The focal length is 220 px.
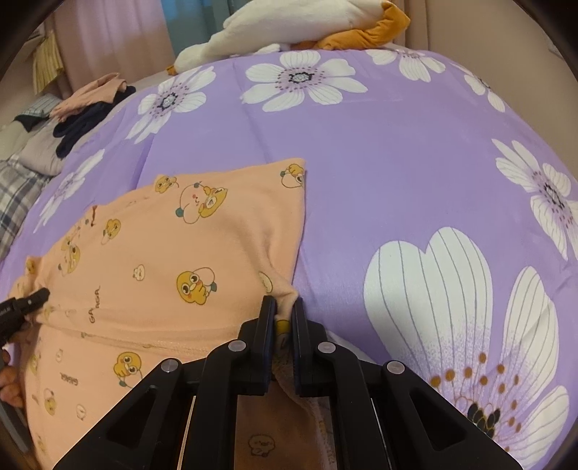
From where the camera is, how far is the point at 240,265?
0.13m

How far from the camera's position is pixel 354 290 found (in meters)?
0.11

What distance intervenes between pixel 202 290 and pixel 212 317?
1.8cm

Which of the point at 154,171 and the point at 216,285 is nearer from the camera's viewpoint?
the point at 216,285

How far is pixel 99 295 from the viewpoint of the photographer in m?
0.12

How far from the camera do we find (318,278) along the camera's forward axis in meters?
0.12

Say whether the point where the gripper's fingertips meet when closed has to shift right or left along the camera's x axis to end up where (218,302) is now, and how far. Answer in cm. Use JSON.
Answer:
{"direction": "left", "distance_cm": 4.0}

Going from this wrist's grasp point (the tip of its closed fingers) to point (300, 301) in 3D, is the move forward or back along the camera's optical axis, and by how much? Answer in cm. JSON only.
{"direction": "back", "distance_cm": 1.9}

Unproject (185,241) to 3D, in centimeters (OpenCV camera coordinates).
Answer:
(-7.2, -0.5, 14.4)

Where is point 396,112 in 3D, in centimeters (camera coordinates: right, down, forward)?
(15.1, -19.0, 24.2)

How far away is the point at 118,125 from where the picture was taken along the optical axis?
39.5 centimetres

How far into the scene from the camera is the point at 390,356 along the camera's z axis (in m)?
0.09

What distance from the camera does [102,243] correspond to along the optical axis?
15.3cm

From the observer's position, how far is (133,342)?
10.6 cm

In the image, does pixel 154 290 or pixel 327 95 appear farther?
pixel 327 95

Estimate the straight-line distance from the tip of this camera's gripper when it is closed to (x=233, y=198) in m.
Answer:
0.09

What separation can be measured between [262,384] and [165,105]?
543 millimetres

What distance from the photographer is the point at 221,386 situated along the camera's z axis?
0.06 metres

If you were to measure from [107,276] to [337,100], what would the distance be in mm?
357

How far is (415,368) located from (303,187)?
0.13 meters

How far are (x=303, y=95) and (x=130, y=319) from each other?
364mm

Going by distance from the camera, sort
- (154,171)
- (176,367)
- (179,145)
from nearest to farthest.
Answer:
(176,367) < (154,171) < (179,145)

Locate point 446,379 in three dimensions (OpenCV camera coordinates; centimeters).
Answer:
(7.7, 6.3, 7.4)

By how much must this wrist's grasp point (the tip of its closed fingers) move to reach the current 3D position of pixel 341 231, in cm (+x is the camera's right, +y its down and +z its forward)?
(3.2, -4.7, 0.6)

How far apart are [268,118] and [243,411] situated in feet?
0.99

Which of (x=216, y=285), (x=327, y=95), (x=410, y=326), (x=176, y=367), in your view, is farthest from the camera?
(x=327, y=95)
